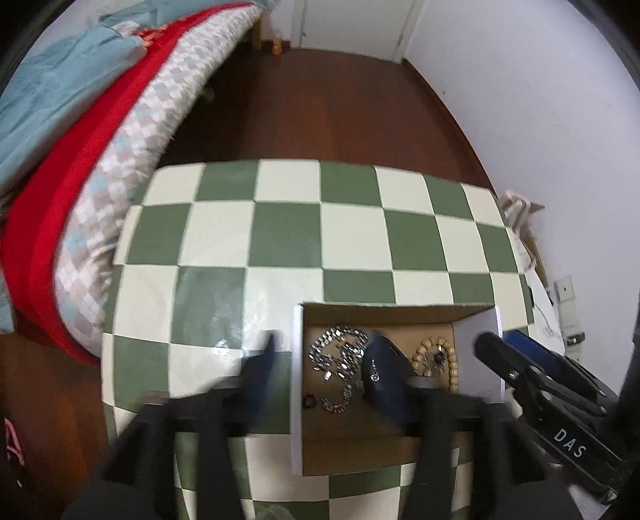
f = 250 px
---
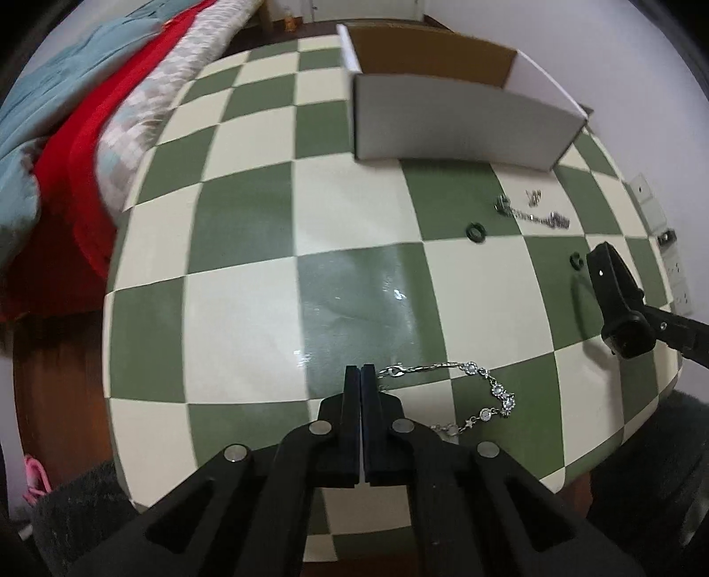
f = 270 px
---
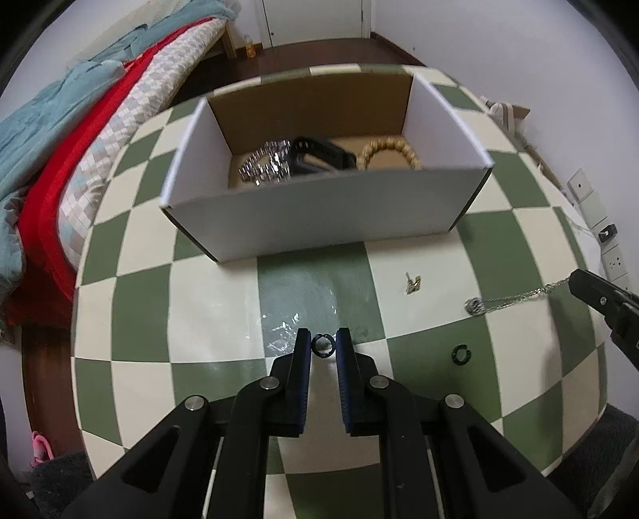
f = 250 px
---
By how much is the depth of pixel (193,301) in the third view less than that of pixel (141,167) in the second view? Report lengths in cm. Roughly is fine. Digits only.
3
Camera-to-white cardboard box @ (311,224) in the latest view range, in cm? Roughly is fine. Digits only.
13
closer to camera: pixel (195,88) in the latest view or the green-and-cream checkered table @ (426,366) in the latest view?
green-and-cream checkered table @ (426,366) in the latest view
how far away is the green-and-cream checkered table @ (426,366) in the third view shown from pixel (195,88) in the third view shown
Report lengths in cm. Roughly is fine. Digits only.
180
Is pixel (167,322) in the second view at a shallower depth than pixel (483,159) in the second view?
yes
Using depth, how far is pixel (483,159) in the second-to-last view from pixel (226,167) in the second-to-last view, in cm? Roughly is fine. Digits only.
20
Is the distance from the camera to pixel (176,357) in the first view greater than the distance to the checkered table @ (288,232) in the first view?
no
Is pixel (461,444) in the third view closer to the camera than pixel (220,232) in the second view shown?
yes
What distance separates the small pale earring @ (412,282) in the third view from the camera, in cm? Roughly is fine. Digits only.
15
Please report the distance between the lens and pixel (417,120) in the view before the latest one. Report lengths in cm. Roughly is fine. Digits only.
14
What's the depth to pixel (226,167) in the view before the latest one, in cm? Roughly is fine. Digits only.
18
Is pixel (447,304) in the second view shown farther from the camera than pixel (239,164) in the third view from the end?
no
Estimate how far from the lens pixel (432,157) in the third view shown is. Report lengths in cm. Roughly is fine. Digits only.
16
